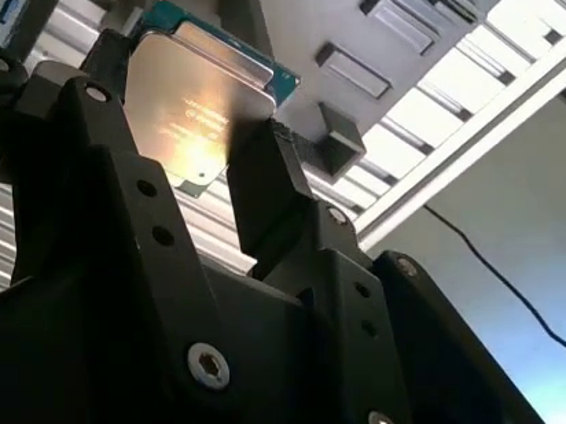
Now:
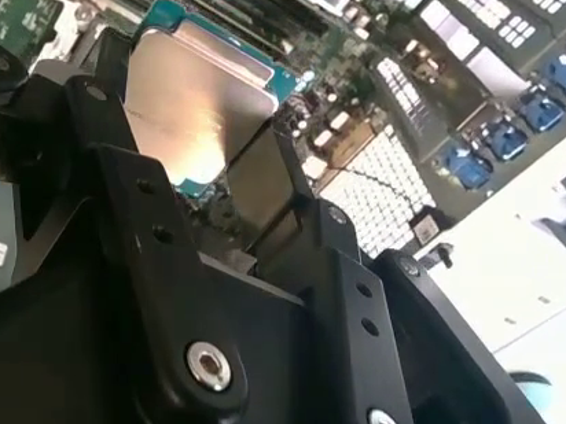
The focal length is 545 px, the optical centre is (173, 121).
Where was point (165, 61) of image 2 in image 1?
moved
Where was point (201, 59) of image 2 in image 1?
moved
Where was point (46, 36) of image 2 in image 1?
out of view
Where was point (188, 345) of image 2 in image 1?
on the gripper
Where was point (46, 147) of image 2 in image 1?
on the gripper
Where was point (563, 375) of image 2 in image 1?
hidden
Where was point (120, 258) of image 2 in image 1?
on the gripper
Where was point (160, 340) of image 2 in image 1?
on the gripper
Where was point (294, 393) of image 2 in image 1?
on the gripper
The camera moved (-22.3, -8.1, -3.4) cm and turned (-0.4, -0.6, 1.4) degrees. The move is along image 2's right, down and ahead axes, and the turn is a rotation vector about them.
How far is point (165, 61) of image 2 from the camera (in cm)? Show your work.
Match in image 1: it moved, so can't triangulate
Depth by eye ≈ 13.7 cm
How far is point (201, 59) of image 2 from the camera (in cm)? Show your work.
Match in image 1: it moved, so can't triangulate
Depth by eye ≈ 13.7 cm
